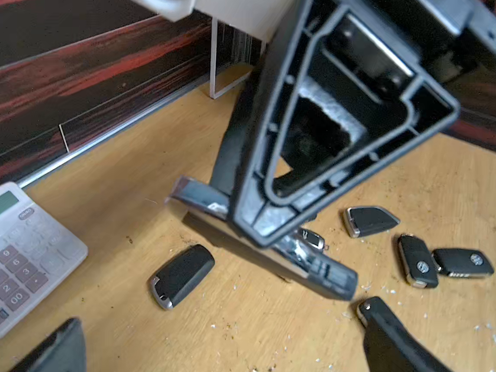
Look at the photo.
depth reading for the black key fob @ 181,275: 325 mm.
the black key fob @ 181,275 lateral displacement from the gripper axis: Left 45 mm.
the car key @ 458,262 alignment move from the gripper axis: Right 290 mm, then down 173 mm.
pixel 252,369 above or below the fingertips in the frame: Below.
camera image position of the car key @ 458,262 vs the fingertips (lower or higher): Higher.
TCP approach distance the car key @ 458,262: 206 mm.
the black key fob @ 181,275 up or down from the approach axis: Down.
